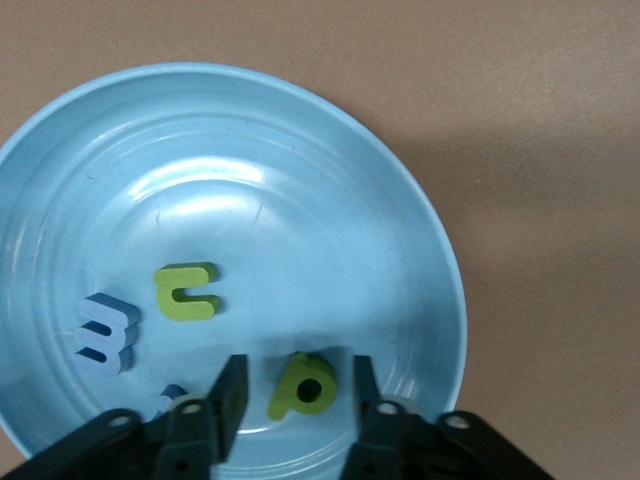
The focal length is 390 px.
Q1. Distance from the jaw tips to the pale blue letter near (103,333) along the approach axis in millimeters?
A1. 6

Q2. Tell me the up/down offset of the green letter near (168,294) relative to the end effector's line of sight in the wrist image. [millimeters] Positive means up.
A2. 42

Q3. Give the depth of the green letter near (168,294) relative to the camera. [millimeters]
A3. 160

